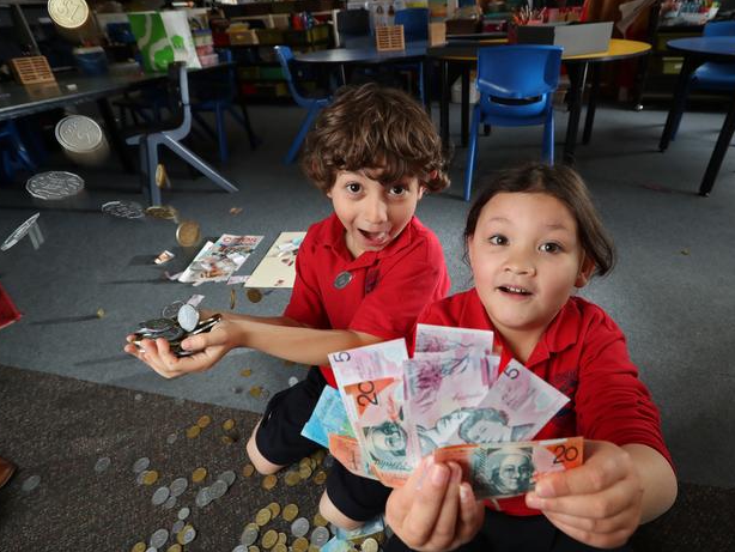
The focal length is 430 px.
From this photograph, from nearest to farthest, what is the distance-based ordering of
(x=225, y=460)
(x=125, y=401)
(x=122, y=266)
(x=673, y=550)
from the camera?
(x=673, y=550) → (x=225, y=460) → (x=125, y=401) → (x=122, y=266)

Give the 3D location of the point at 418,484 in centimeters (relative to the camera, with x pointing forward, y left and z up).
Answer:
(49, -6, -23)

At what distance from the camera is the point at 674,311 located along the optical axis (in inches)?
63.0

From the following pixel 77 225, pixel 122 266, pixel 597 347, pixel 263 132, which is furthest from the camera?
pixel 263 132

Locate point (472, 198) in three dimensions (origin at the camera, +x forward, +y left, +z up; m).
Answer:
(2.64, -0.64, 0.48)

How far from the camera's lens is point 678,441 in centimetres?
115

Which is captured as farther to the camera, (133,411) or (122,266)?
(122,266)

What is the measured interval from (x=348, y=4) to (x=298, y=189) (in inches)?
126

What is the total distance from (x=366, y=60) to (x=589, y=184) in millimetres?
1604

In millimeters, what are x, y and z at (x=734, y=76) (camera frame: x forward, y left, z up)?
(2770, -2386, 1300)

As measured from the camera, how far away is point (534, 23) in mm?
2707

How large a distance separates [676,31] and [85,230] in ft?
15.7

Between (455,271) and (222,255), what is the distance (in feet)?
3.93

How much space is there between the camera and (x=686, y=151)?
3011mm

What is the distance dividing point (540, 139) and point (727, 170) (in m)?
1.27

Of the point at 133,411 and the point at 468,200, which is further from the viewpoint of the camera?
the point at 468,200

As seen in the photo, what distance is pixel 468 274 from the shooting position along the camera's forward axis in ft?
6.26

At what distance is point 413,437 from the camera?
51cm

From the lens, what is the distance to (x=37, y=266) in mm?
2300

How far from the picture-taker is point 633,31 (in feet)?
13.0

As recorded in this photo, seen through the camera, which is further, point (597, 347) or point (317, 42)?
point (317, 42)

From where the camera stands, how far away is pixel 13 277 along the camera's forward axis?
7.31 feet

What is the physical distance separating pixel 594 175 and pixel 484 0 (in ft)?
9.10
